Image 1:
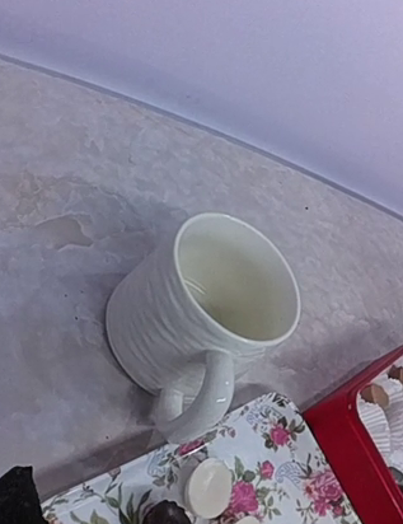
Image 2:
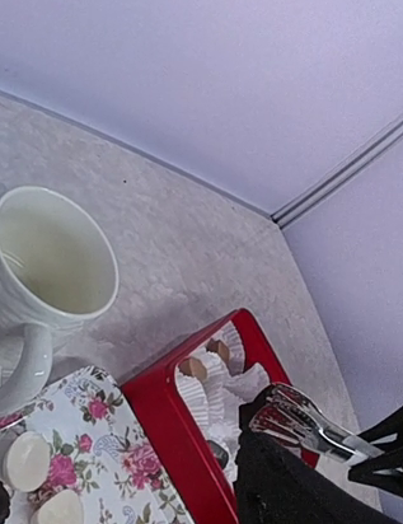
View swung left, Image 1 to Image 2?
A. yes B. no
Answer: B.
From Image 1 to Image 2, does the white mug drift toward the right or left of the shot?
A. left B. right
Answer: A.
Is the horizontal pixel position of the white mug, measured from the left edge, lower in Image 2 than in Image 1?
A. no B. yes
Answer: B.
